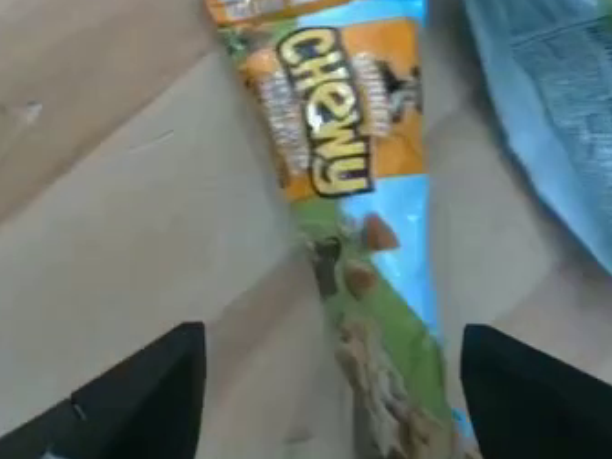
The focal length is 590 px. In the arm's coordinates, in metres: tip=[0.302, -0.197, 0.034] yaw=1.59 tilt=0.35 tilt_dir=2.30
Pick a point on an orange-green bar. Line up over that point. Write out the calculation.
Orange-green bar: pixel (368, 258)
Spot straight below the gripper: (316, 333)
Gap right in the image ≈ 0.006 m
Gap up in the image ≈ 0.017 m
Image right, in the arm's axes = (cos(yaw), sin(yaw)) = (cos(1.59), sin(1.59)) = (-0.019, 1.000)
Image up, in the arm's axes = (-sin(yaw), cos(yaw)) = (-1.000, -0.019)
Move = gap right × image right + gap up × image up = 0.006 × (-0.019, 1.000) + 0.017 × (-1.000, -0.019) = (-0.017, 0.006) m
Goal = tip + move = (0.302, -0.197) + (-0.017, 0.006) = (0.285, -0.191) m
Distance to move = √((-0.017)² + 0.006²) = 0.018 m
Already lined up (within 0.02 m)? 0.018 < 0.02, so yes
